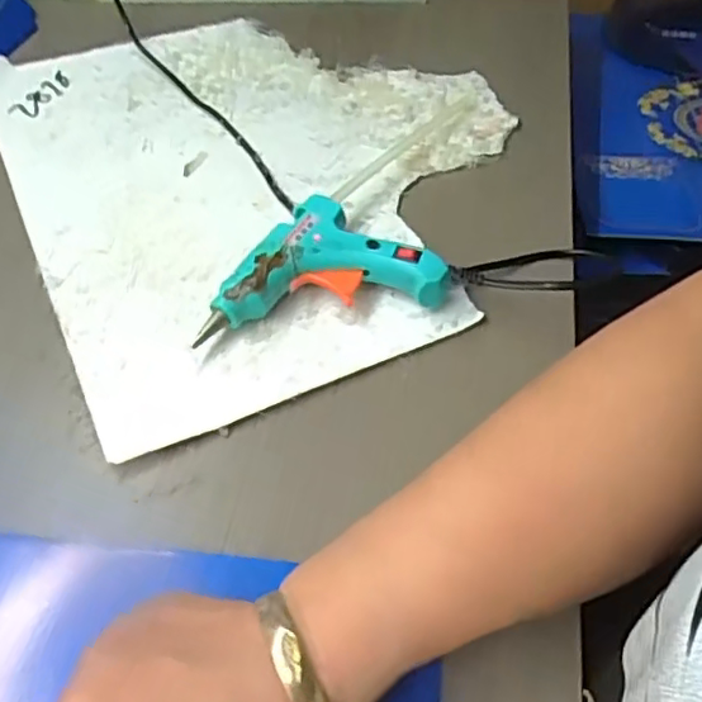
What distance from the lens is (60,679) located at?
0.960 feet

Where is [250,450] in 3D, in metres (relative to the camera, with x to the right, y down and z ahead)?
(-0.051, 0.050, 0.363)

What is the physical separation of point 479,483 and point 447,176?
29.3 cm

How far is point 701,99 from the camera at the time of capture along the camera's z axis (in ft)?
2.136

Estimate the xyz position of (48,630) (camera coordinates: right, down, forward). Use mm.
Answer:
(-127, 117, 303)

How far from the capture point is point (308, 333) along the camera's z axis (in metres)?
0.408

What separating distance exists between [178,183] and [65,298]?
12.8 centimetres

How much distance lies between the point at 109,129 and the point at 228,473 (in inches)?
11.86

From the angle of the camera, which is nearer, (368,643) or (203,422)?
(368,643)

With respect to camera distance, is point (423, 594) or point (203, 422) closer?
point (423, 594)

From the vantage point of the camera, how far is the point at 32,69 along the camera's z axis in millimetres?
575

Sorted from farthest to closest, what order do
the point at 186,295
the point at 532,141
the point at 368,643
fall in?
1. the point at 532,141
2. the point at 186,295
3. the point at 368,643

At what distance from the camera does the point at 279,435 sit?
369 millimetres

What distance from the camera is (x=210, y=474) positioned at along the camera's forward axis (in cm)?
35.5

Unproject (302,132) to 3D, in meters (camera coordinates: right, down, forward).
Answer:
(-0.036, -0.160, 0.531)

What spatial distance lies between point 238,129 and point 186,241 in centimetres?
12.1

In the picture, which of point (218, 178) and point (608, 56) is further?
point (608, 56)

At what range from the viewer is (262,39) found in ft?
1.982

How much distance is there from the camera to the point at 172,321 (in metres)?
0.412

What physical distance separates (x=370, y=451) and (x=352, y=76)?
1.084 ft

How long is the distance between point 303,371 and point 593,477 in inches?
6.86

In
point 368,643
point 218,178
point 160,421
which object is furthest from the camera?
point 218,178

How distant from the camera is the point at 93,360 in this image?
39.0 centimetres
